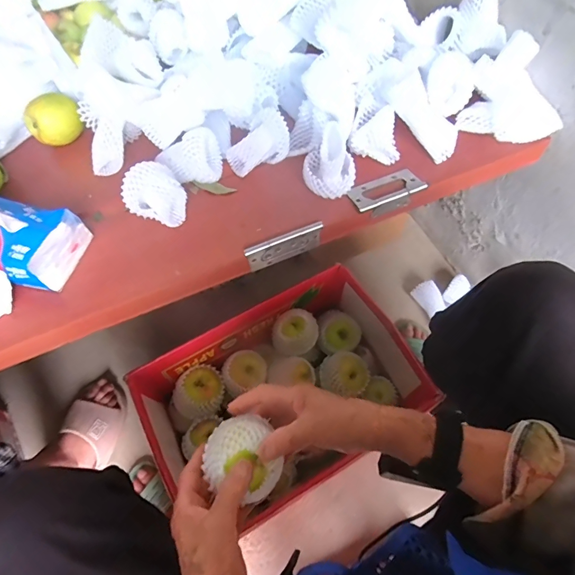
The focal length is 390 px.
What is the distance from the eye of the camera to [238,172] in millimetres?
537

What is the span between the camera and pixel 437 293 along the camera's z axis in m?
0.833

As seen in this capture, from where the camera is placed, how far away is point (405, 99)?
0.521 m

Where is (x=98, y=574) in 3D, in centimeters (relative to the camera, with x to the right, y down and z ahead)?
(-14.7, 22.3, 30.3)

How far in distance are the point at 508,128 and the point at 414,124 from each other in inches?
5.04

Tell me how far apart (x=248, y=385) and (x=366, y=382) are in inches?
7.50

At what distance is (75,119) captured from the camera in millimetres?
550

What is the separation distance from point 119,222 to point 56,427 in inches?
20.95

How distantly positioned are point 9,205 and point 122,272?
0.503ft

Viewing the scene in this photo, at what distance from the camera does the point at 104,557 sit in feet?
1.026

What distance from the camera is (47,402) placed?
0.809 m

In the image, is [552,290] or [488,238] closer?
[552,290]

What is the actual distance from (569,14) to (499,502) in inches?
22.07

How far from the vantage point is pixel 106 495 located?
370mm

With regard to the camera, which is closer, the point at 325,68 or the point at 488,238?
the point at 325,68

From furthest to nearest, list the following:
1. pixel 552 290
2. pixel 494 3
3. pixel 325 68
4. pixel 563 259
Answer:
pixel 563 259, pixel 494 3, pixel 325 68, pixel 552 290

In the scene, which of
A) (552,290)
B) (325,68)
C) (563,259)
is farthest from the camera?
(563,259)

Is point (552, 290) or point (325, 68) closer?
point (552, 290)

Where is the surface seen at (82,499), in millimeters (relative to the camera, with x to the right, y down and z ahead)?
(-181, 188, 345)

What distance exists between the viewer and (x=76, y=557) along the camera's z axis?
0.301 metres

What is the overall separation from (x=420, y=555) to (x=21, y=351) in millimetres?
441

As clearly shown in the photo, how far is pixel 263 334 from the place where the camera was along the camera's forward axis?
2.222 ft

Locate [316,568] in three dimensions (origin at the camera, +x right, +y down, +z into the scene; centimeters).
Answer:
(2.3, 21.8, 30.2)
